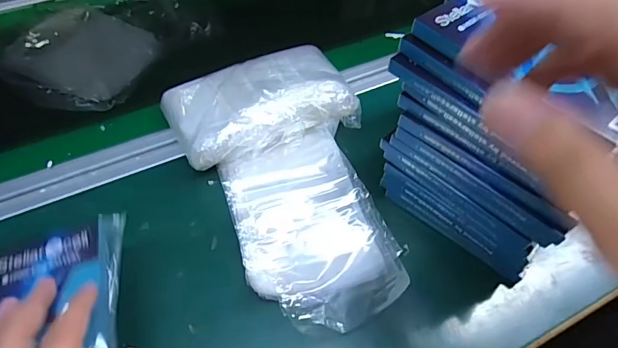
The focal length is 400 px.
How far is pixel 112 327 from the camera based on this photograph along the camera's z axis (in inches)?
9.96

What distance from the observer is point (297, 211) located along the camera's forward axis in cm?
36.4

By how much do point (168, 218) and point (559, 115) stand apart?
0.33 m

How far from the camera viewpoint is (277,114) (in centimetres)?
38.3

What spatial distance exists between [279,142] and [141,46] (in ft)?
0.68

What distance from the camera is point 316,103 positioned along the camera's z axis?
39.7 centimetres

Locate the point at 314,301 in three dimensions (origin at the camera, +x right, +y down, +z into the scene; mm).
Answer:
(5, 101, 313)

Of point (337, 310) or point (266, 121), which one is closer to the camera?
point (337, 310)

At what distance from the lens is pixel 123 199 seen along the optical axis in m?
0.38

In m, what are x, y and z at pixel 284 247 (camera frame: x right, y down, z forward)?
(-0.022, 0.063, 0.345)

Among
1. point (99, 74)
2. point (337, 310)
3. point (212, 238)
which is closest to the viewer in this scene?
point (337, 310)

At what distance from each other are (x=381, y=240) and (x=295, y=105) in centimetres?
15.3

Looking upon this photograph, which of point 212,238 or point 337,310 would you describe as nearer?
point 337,310

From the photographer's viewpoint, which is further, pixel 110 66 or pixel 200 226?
pixel 110 66

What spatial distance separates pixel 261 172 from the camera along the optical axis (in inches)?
15.11

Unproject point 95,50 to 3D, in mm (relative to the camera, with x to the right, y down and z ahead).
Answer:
(-231, -134, 431)

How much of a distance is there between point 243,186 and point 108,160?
151 millimetres

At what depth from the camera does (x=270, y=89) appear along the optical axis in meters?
0.39

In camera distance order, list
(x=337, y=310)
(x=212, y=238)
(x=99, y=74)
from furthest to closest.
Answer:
1. (x=99, y=74)
2. (x=212, y=238)
3. (x=337, y=310)

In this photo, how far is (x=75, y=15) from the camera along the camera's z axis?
0.45 meters

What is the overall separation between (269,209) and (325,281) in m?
0.09

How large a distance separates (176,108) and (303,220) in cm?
17.4

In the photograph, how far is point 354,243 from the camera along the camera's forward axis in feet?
1.13
